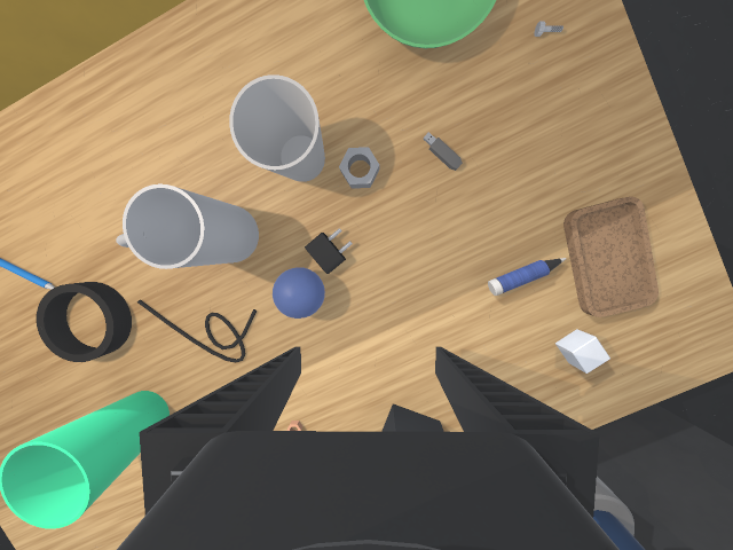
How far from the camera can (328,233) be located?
323mm

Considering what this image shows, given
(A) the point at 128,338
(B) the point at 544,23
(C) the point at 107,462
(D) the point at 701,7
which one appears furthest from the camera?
(D) the point at 701,7

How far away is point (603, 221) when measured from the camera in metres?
0.308

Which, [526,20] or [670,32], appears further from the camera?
[670,32]

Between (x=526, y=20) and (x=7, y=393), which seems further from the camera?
(x=7, y=393)

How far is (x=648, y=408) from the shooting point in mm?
532

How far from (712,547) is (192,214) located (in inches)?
29.21

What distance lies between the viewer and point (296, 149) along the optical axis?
0.311 m

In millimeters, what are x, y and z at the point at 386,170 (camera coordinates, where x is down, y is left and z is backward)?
(-121, -23, -314)

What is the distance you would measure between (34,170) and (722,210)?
2.013 meters

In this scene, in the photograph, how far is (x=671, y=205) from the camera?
0.307 m

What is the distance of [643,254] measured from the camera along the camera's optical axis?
305 millimetres

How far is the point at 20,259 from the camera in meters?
0.339

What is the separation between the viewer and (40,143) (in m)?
0.325

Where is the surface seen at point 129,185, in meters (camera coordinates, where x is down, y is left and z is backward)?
(-0.108, 0.284, -0.326)

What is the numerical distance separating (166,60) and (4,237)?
0.300 meters

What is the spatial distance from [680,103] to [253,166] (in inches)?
65.52
